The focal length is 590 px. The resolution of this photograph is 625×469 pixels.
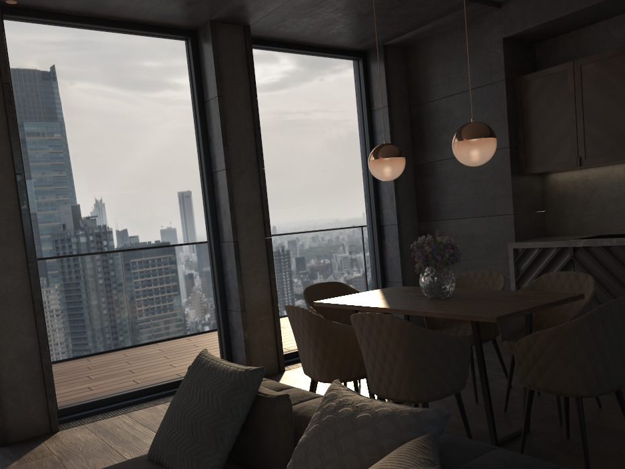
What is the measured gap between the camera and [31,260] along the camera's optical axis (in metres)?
4.06

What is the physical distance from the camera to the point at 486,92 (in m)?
5.49

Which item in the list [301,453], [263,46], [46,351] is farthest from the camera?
[263,46]

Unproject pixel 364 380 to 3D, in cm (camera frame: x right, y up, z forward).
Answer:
(42, -117, 466)

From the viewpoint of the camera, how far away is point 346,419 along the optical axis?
1.73 meters

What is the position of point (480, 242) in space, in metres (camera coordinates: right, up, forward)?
(1.62, -0.08, 5.65)

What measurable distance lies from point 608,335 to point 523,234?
9.79ft

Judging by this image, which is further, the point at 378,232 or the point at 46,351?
the point at 378,232

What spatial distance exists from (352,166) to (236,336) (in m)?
2.19

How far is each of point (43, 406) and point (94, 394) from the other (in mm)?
495

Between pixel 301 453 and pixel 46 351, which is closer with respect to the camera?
pixel 301 453

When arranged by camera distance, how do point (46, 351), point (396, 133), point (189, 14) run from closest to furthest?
point (46, 351), point (189, 14), point (396, 133)

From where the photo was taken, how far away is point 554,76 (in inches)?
200

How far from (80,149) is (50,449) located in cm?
220

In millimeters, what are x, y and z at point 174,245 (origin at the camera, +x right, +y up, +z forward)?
(-1157, -95, 4979)

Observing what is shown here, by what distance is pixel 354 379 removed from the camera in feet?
10.7

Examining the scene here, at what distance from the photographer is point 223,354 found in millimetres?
5187

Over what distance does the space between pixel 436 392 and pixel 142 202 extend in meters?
3.05

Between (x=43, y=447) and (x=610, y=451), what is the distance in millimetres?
3403

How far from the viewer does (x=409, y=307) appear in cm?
326

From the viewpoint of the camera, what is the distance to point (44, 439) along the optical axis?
3.94m

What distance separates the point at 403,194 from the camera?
619 cm
